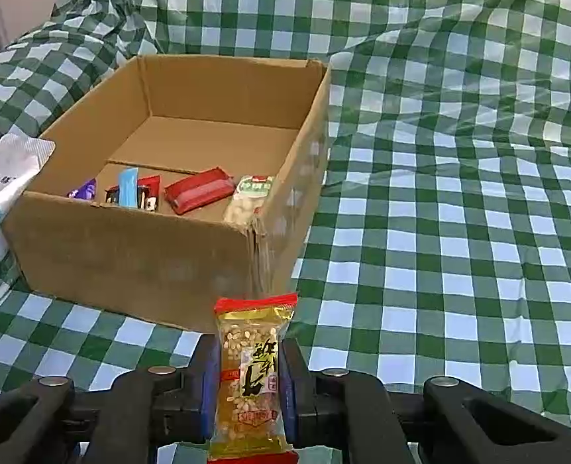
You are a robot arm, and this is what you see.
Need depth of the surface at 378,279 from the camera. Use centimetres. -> 51.0 cm.
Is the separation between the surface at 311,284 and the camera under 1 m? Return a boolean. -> True
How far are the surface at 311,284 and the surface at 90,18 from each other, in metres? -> 0.599 m.
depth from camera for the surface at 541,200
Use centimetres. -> 59.9 cm.
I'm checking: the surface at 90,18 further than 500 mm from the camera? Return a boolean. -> True
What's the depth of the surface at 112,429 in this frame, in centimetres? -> 7.2 cm.
